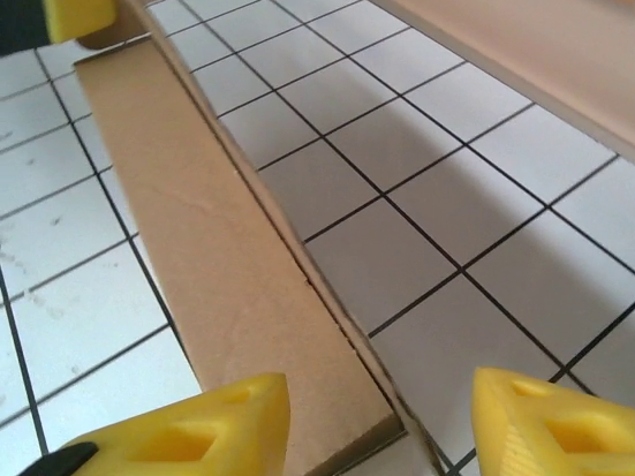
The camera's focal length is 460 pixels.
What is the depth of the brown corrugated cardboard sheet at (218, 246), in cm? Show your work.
True span ≈ 5.3 cm
Edge pixels: (162, 284), (278, 207)
Apparent span = √((278 − 162)² + (284 − 207)²) = 139 px
Distance = focal length × true span / apparent span = 460 × 5.3 / 139 = 17.5 cm
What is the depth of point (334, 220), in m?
0.391
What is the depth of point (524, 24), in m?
0.479
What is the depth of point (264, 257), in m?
0.175
